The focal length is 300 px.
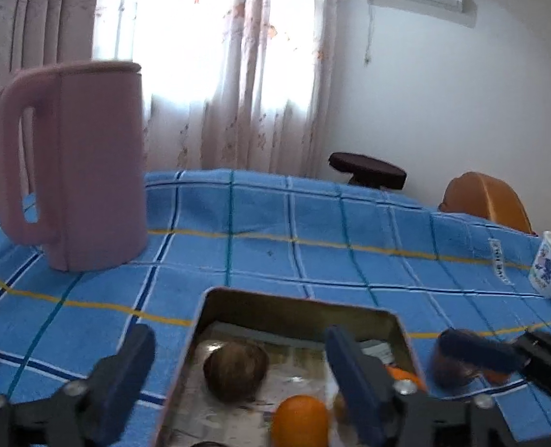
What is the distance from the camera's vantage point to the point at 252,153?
65.84 inches

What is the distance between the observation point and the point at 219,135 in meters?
1.347

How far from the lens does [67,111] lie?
200mm

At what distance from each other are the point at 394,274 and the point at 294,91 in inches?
76.07

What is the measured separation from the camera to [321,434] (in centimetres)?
13.1

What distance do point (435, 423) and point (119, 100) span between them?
31.6cm

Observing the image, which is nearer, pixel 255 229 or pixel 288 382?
pixel 288 382

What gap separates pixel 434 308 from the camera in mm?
296

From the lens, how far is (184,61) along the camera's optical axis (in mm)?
1023

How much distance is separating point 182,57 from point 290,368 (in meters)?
1.181

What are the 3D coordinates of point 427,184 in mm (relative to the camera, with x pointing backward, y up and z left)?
(-2328, 359, -1329)

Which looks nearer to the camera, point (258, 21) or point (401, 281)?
point (401, 281)

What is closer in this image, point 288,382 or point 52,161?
point 288,382

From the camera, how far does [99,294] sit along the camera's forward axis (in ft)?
0.756

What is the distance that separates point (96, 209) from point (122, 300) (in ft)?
0.312

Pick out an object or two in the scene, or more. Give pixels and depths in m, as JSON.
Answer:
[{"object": "small orange", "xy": [300, 427], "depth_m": 0.130}, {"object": "brown fruit", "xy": [235, 371], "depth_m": 0.167}, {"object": "metal tray", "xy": [298, 303], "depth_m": 0.209}, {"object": "pink jug", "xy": [81, 163], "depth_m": 0.226}]

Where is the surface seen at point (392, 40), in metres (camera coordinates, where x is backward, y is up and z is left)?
(-2.062, 1.589, -1.052)

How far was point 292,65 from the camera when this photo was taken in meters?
1.873
